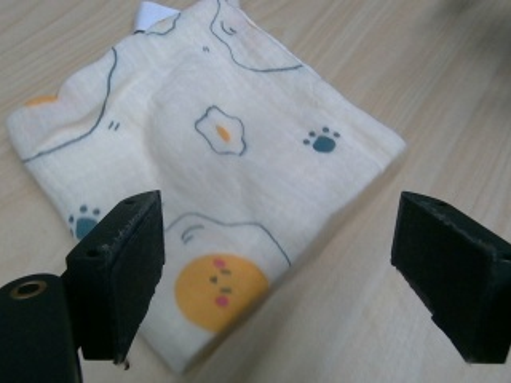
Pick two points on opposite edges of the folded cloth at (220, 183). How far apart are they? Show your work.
Real span ≈ 13.9 cm
Edge pixels: (103, 56), (295, 264)
Apparent span = √((295 − 103)² + (264 − 56)²) = 283 px
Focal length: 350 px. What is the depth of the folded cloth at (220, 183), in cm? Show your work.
Depth = focal length × real span / apparent span = 350 × 13.9 / 283 = 17.2 cm
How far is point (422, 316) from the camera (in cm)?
15.1
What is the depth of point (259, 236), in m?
0.153
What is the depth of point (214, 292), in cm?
13.9
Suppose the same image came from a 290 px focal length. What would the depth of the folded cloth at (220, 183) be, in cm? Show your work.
Depth = focal length × real span / apparent span = 290 × 13.9 / 283 = 14.2 cm
